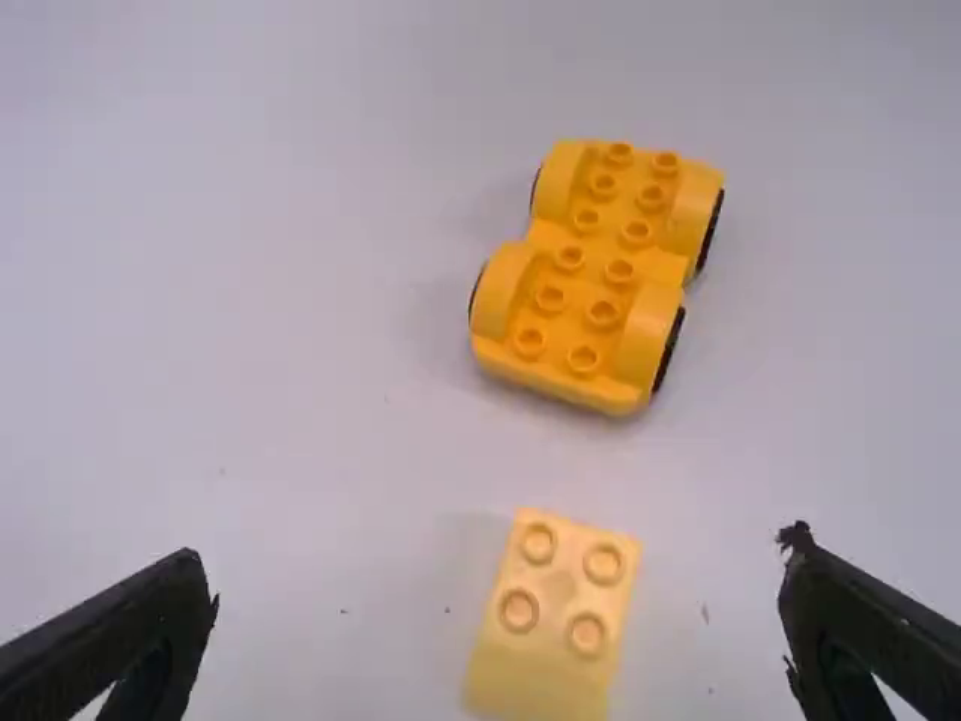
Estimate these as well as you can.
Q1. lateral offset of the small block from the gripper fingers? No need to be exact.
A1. right by 14 mm

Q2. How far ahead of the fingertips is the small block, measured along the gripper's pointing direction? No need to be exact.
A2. 20 mm

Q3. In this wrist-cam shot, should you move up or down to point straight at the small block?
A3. down

